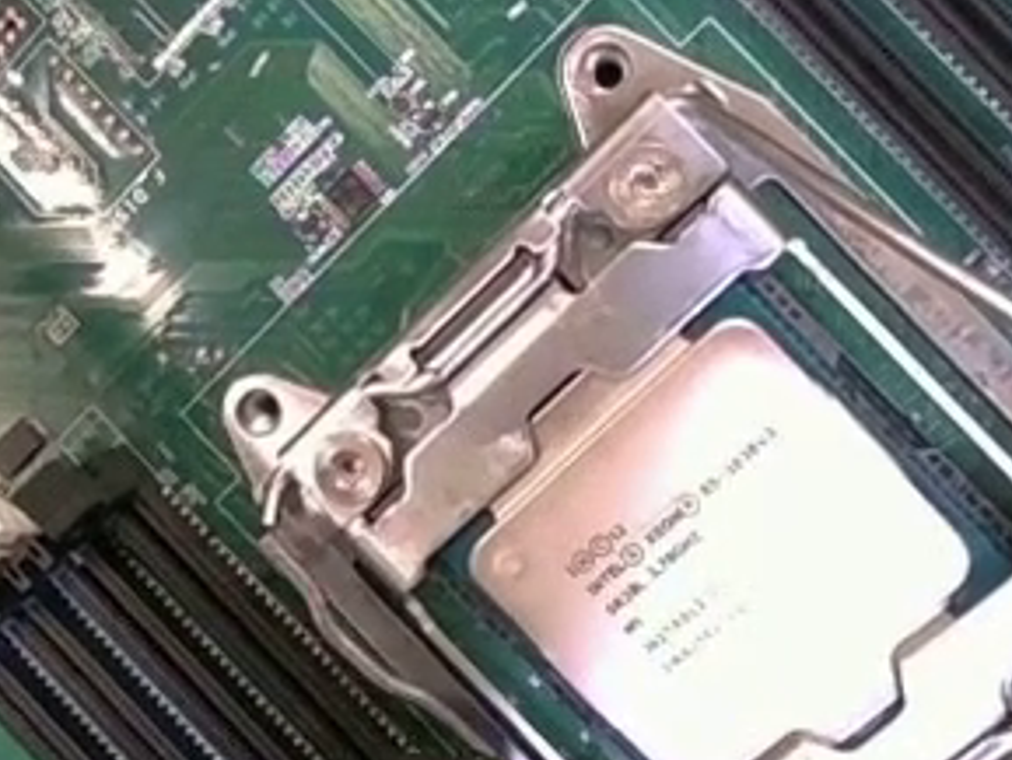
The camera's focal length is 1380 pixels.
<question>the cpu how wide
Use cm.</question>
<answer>4.3</answer>
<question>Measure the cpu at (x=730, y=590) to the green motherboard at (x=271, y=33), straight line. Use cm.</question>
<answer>8.2</answer>
